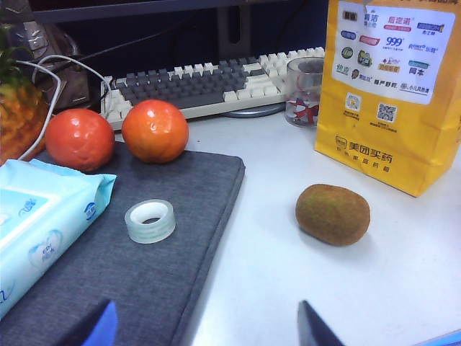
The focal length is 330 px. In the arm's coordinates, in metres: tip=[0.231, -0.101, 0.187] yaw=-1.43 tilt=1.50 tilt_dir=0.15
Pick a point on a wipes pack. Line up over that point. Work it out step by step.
Wipes pack: at (39, 224)
Going straight down, the gripper lands: below the picture
Error right in the picture ~ -0.169 m
Error up in the picture ~ 0.152 m
Picture right, in the arm's axes = (cos(yaw), sin(yaw)) = (cos(-1.43), sin(-1.43)) = (0.140, -0.990)
Picture up, in the arm's axes = (-sin(yaw), cos(yaw)) = (0.990, 0.140)
Move = error right * picture right + error up * picture up = -0.169 * (0.140, -0.990) + 0.152 * (0.990, 0.140) = (0.127, 0.189) m
Goal = tip + move = (0.231, -0.101) + (0.127, 0.189) = (0.358, 0.088) m
Distance to move = sqrt(0.127**2 + 0.189**2) = 0.228 m
Already lined up (within 0.02 m)? 0.228 >= 0.02, so no
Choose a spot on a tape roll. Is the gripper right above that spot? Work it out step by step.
Tape roll: at (150, 221)
Going straight down, the gripper lands: below the picture
Error right in the picture ~ -0.092 m
Error up in the picture ~ 0.194 m
Picture right, in the arm's axes = (cos(yaw), sin(yaw)) = (cos(-1.43), sin(-1.43)) = (0.140, -0.990)
Picture up, in the arm's axes = (-sin(yaw), cos(yaw)) = (0.990, 0.140)
Move = error right * picture right + error up * picture up = -0.092 * (0.140, -0.990) + 0.194 * (0.990, 0.140) = (0.179, 0.118) m
Goal = tip + move = (0.231, -0.101) + (0.179, 0.118) = (0.410, 0.017) m
Distance to move = sqrt(0.179**2 + 0.118**2) = 0.214 m
Lined up (within 0.02 m)? 0.214 >= 0.02, so no
